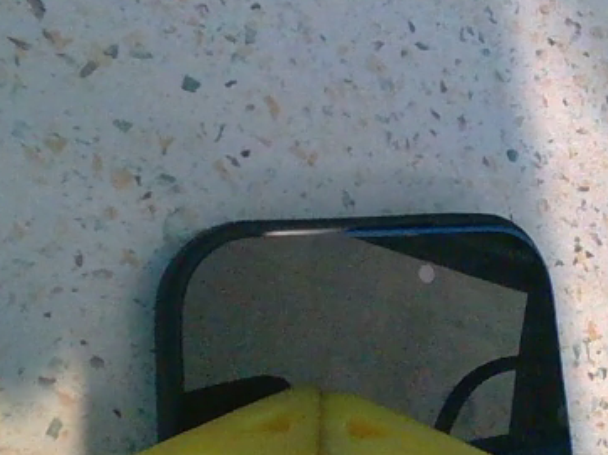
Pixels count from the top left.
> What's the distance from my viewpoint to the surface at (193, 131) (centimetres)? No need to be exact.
It's 11 cm away.
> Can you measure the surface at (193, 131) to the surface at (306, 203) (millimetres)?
Looks like 23 mm.
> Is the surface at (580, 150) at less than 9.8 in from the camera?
yes
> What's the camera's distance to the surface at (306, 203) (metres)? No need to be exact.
0.11 m.
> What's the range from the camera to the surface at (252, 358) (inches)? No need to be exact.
It's roughly 4 in from the lens.
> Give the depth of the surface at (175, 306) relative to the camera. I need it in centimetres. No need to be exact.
It's 9 cm away.
